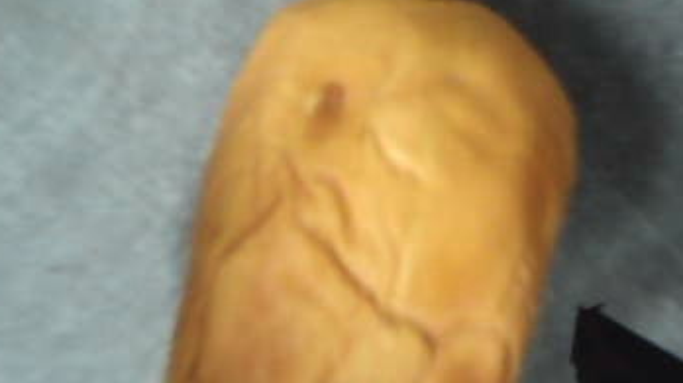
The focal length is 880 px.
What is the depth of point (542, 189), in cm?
10.3
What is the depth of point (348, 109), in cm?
10.2
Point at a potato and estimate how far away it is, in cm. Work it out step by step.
Pixel: (364, 291)
Opposite edges: (188, 268), (522, 358)
Size in the image = √((522 - 188)² + (358 - 268)²) = 346 px
Physical size ≈ 4.2 cm
Depth = focal length × physical size / size in the image = 880 × 4.2 / 346 = 10.7 cm
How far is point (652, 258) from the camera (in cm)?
13.5
